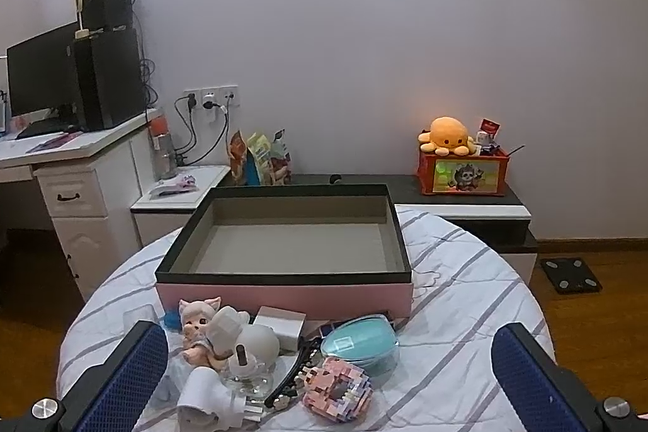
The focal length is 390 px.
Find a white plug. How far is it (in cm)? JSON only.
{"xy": [208, 404], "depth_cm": 26.3}
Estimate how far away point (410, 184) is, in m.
1.490
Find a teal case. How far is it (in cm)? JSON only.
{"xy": [361, 342], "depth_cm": 33.8}
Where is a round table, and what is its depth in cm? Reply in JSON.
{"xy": [460, 419], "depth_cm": 28.1}
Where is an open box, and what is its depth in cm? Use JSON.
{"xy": [284, 281], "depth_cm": 39.2}
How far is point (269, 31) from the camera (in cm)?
137.8
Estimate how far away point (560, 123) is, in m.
1.434
